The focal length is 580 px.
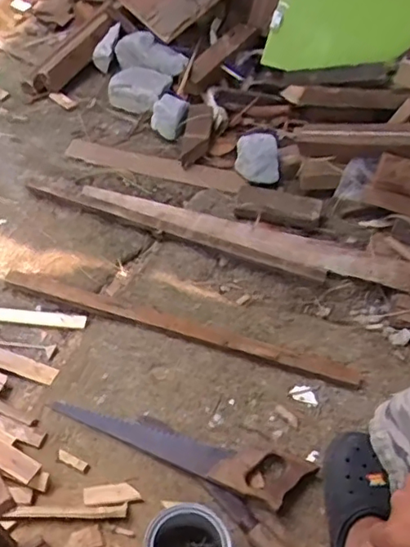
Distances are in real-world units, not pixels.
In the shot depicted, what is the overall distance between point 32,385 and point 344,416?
539 mm

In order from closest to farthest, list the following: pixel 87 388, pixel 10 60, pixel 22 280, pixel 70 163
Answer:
pixel 87 388 → pixel 22 280 → pixel 70 163 → pixel 10 60

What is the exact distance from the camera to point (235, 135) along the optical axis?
138.8 centimetres

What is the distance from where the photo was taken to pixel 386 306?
1165 millimetres

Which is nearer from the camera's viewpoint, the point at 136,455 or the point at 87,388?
the point at 136,455

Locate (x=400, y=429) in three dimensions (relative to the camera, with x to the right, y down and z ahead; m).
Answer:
(0.225, 0.180, 0.668)

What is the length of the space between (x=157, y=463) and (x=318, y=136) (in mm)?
817

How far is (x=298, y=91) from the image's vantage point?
1358 mm

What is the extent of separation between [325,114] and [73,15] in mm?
713

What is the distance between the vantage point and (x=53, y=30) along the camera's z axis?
1.60 meters

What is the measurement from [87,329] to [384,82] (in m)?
0.91

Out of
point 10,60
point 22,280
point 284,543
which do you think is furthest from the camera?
point 10,60

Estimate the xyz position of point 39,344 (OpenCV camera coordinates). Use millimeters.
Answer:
(-305, 132, 1041)

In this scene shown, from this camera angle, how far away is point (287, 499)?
85.6 cm

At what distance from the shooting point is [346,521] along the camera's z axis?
2.527 ft

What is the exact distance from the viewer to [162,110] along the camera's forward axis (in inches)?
51.71

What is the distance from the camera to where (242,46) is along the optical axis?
1.52 m

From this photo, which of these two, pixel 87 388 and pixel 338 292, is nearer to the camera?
pixel 87 388

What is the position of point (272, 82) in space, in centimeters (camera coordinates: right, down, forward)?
(15.9, -45.6, 142.3)

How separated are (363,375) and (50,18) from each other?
4.172 ft

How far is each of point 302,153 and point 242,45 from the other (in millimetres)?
393

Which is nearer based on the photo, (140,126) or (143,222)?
(143,222)

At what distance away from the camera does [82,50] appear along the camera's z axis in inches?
55.60
